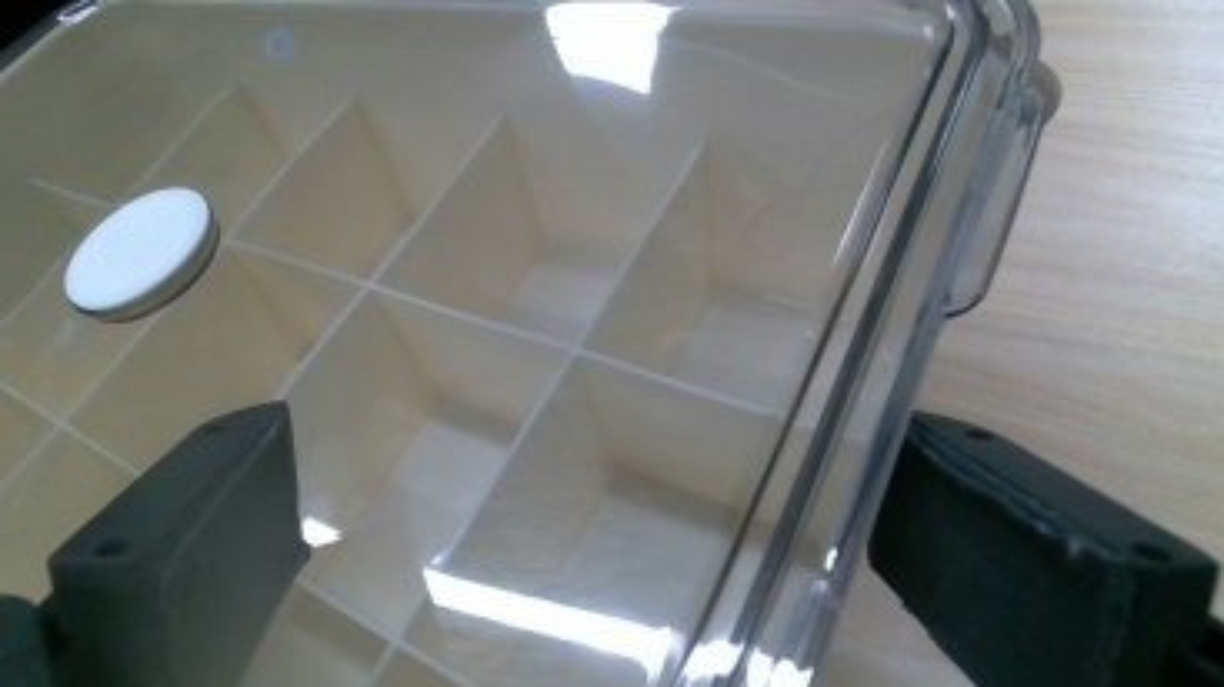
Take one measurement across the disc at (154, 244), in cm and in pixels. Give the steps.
Physical span ≈ 3.3 cm
Edge pixels: (88, 312), (201, 198)
Span in pixels = √((201 − 88)² + (312 − 198)²) = 161 px
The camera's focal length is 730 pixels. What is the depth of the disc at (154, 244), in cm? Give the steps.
Depth = focal length × physical span / span in pixels = 730 × 3.3 / 161 = 15.0 cm
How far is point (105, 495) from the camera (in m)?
0.19
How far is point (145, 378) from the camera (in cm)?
18.9
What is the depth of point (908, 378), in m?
0.09
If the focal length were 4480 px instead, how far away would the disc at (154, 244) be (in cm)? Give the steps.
Depth = focal length × physical span / span in pixels = 4480 × 3.3 / 161 = 91.8 cm
